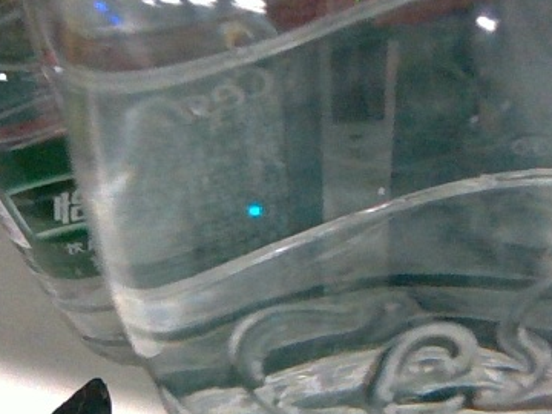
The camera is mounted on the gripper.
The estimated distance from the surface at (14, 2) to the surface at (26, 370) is 16.3 cm.
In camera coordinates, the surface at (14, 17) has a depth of 15.5 cm.
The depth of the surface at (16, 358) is 26.4 cm.
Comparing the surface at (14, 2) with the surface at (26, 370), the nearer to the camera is the surface at (14, 2).
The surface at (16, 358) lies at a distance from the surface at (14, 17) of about 16.3 cm.
